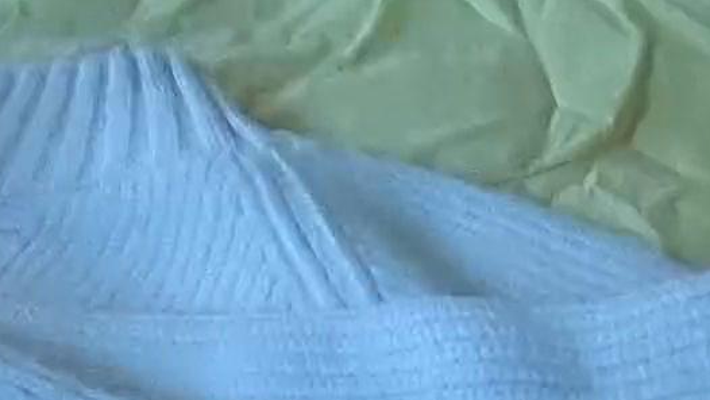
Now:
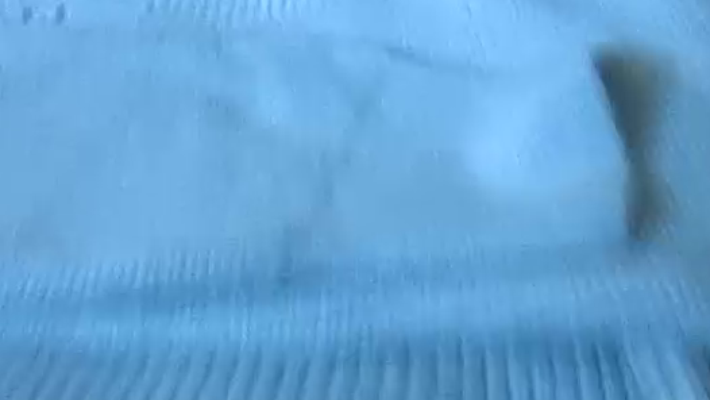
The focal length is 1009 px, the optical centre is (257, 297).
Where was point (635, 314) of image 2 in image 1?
out of view
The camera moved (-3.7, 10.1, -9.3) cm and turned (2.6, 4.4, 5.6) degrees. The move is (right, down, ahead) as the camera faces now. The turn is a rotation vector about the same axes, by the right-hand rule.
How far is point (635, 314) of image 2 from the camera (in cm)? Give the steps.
Match in image 1: out of view, so can't triangulate
Depth by eye ≈ 16.4 cm
